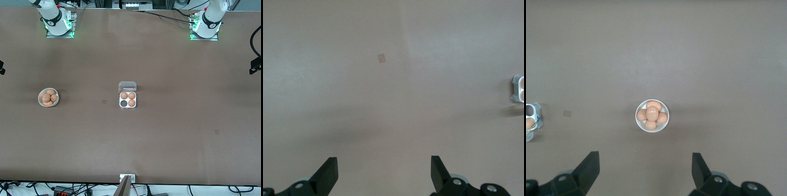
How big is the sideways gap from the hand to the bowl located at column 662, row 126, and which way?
right 1.3 in
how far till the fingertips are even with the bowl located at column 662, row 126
15.6 in
